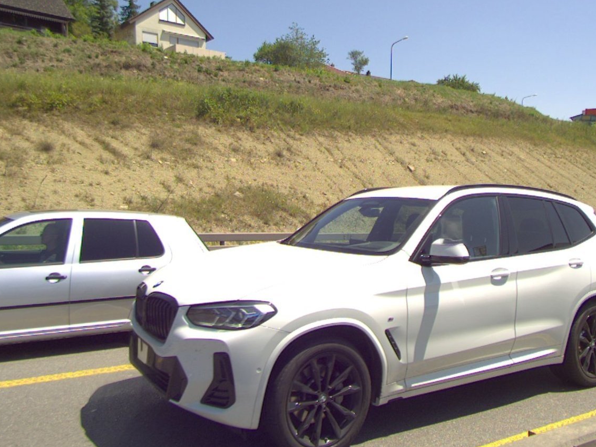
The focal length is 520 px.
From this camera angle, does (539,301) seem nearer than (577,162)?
Yes

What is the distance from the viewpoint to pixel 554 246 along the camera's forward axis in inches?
171

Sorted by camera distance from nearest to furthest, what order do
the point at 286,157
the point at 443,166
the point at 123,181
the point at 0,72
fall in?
1. the point at 123,181
2. the point at 0,72
3. the point at 286,157
4. the point at 443,166

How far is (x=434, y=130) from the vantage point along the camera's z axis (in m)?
28.1

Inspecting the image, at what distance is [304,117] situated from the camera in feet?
76.3

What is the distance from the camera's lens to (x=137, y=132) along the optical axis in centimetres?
1726

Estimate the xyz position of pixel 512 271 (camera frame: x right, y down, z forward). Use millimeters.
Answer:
(1636, 348, 4018)

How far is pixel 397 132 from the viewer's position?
26127mm

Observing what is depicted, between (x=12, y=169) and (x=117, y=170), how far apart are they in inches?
108

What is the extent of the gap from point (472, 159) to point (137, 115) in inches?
654

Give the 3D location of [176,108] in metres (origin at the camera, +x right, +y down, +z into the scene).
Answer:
(-4.63, -4.19, 19.55)

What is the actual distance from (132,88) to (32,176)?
712 centimetres

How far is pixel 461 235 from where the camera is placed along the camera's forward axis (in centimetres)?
462

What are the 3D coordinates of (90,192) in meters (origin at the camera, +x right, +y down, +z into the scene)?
(-5.60, -0.82, 13.87)

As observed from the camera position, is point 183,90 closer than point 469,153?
Yes

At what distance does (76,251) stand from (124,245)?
75cm

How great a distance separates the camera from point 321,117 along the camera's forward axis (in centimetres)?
2388

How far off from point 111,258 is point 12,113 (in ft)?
42.4

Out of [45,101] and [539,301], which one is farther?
[45,101]

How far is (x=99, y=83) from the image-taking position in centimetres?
1881

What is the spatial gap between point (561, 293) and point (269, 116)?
18.7 metres

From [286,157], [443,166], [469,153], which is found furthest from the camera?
[469,153]

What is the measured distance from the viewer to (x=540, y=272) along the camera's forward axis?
416 centimetres
